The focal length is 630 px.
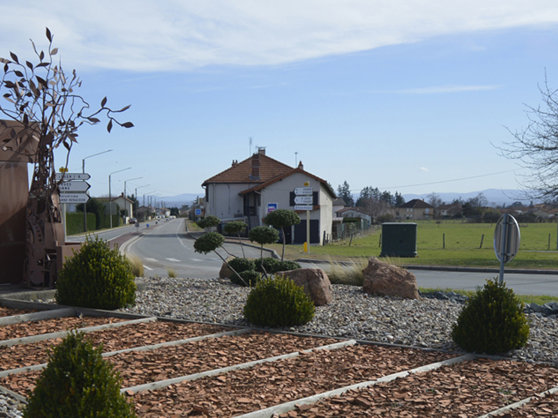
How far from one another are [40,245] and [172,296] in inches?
90.3

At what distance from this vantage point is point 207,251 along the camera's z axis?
1306 centimetres

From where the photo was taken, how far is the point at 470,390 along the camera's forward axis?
18.9 ft

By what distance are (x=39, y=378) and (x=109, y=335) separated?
10.9ft

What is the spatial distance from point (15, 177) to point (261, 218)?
1522 inches

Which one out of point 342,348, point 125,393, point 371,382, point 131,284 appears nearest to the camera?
point 125,393

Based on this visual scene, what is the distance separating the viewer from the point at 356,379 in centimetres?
579

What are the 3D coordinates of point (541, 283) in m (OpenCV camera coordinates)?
(6.55, 1.93, 17.94)

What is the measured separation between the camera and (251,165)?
5675 cm

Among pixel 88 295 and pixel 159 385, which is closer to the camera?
pixel 159 385

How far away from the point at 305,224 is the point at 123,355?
38766 millimetres

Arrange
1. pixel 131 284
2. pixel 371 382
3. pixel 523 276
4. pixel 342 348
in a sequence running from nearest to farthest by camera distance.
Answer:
pixel 371 382
pixel 342 348
pixel 131 284
pixel 523 276

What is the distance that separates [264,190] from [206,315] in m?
39.8

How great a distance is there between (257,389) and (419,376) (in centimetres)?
165

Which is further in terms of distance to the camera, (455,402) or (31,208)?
(31,208)

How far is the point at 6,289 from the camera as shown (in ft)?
29.8

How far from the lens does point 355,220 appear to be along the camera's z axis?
57.4m

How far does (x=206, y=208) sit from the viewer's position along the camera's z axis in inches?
2322

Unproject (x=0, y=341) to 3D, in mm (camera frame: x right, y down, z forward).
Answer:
(-2827, 1364, 6082)

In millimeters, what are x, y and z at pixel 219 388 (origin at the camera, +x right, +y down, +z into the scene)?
(-488, 1458, 5156)

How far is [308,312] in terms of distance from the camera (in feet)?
26.3

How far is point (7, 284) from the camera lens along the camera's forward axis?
962 cm
